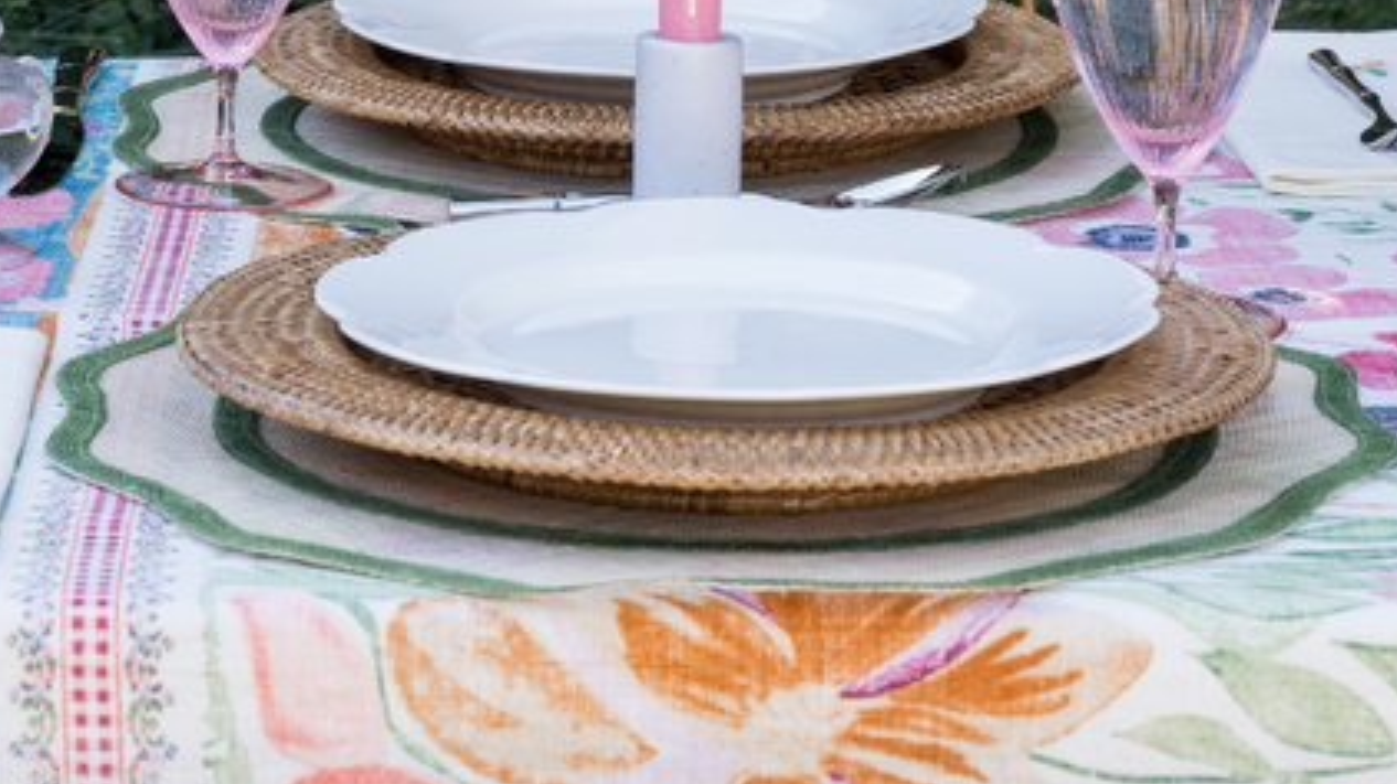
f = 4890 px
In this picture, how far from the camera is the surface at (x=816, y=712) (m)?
1.391m
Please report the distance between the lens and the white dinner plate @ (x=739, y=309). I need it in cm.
155.2cm
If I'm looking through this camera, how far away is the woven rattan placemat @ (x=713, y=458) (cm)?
141.3cm
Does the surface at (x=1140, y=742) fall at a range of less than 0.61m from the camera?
No
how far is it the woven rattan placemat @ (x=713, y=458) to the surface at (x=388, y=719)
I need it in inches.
4.7in
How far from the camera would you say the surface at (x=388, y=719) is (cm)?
140.1cm
